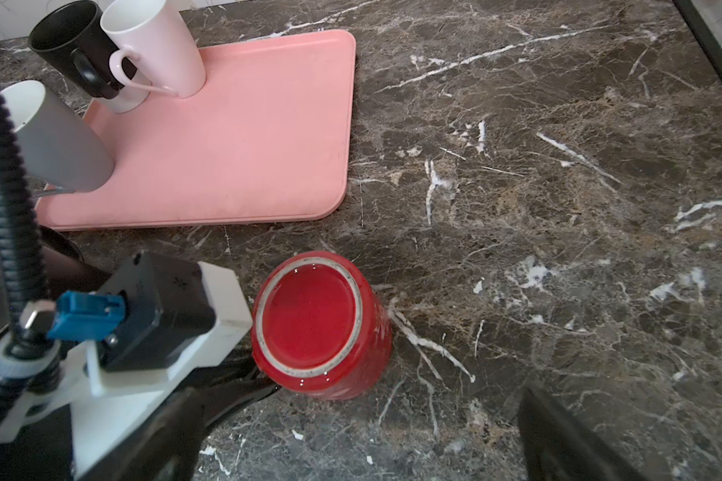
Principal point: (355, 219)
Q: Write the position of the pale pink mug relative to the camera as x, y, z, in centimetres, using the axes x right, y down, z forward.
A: [-23.2, -18.9, 37.0]
